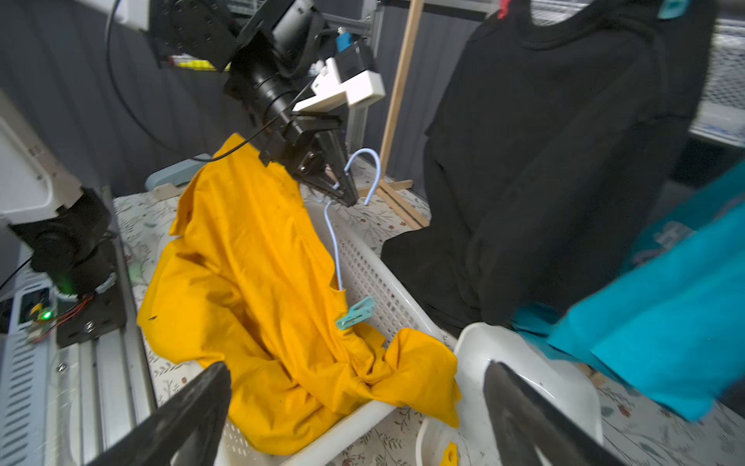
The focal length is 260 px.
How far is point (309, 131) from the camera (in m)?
0.275
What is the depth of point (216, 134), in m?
0.701
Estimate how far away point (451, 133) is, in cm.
52.6
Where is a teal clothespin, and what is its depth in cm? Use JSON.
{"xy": [361, 311], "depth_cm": 33.9}
